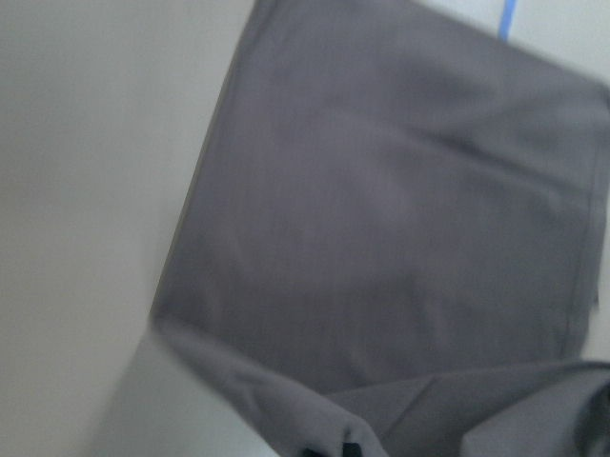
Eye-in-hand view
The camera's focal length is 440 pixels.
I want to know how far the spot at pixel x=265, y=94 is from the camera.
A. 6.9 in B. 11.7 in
B

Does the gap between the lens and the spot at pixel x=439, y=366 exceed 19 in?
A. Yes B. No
B

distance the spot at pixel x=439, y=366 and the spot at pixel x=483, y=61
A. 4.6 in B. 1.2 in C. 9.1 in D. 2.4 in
C

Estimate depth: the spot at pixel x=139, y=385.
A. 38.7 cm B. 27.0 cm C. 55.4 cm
B

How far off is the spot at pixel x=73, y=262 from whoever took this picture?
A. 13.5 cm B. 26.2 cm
B

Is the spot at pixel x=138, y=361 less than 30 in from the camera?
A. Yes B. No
A

